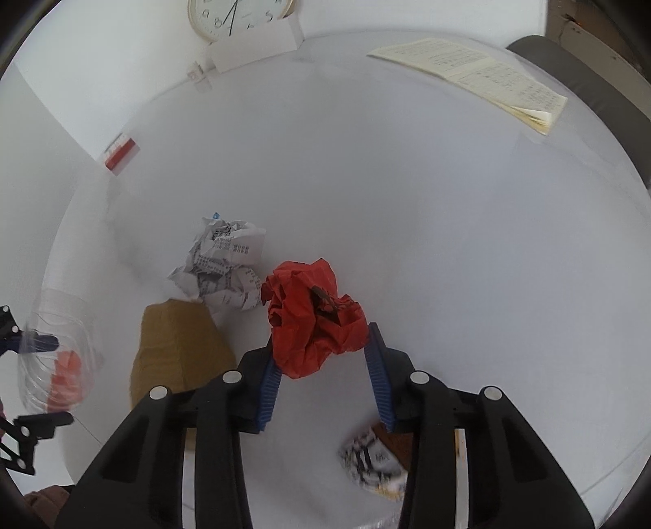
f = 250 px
<question>What's the depth to the snack wrapper at pixel (374,460)? Round it.</question>
<answer>The distance between the lens and the snack wrapper at pixel (374,460) is 11 cm.</answer>
<question>What's the depth to the crumpled printed paper at pixel (221,265)? Round it.</question>
<answer>The distance between the lens and the crumpled printed paper at pixel (221,265) is 14 cm.</answer>
<question>What's the depth to the crumpled red paper ball at pixel (313,318)? Round it.</question>
<answer>The distance between the lens and the crumpled red paper ball at pixel (313,318) is 9 cm.</answer>
